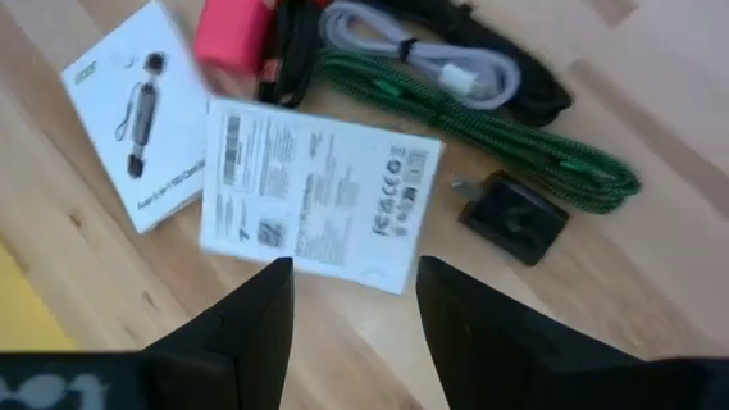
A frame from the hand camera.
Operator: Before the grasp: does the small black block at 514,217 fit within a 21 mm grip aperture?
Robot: no
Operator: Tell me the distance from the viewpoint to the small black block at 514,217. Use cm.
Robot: 19.2 cm
